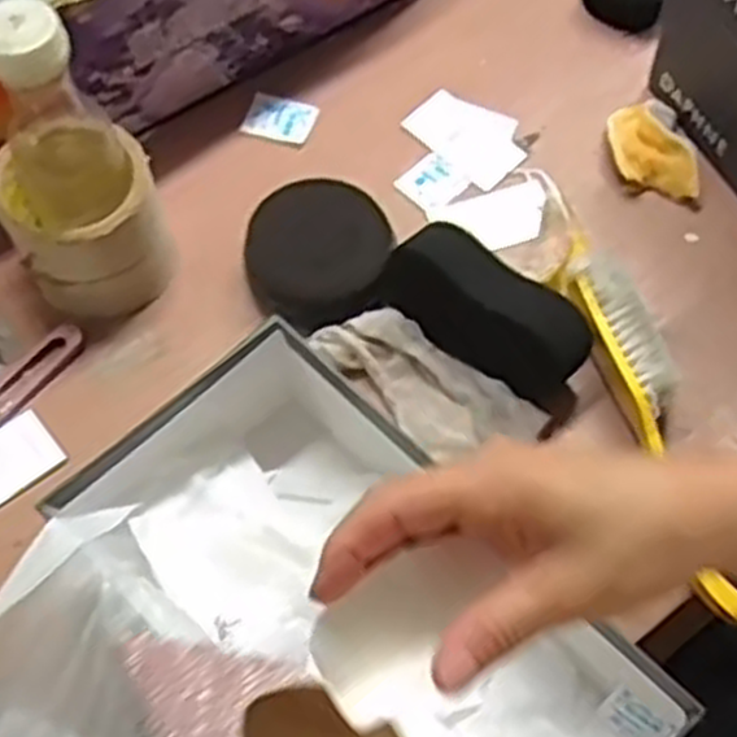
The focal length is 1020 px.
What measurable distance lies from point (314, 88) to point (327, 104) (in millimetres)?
16

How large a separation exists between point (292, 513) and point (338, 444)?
5.9 cm

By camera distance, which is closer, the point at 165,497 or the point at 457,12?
the point at 165,497

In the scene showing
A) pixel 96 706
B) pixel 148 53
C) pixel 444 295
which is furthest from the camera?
pixel 148 53

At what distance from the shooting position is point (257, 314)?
2.147ft

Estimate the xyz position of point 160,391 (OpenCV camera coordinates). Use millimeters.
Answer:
(-125, 15, 634)

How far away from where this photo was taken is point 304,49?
2.445 ft

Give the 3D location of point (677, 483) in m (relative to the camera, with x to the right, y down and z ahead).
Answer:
(0.104, 0.039, 0.335)

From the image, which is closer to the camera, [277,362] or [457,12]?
[277,362]

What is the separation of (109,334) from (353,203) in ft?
0.57

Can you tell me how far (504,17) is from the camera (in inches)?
29.55

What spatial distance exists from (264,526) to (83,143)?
0.24 meters

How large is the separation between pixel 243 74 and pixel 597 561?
50.7cm

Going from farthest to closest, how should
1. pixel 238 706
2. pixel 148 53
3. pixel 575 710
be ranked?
pixel 148 53
pixel 575 710
pixel 238 706

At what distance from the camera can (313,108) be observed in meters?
0.72

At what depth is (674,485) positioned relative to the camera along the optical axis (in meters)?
0.33

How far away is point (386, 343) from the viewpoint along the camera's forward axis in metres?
0.63

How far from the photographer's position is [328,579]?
1.127ft

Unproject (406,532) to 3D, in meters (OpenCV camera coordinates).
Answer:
(0.013, 0.055, 0.340)

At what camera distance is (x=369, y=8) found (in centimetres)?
74.7

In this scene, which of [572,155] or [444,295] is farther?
[572,155]

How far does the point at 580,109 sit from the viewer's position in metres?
0.72

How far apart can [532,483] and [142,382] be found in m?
0.36
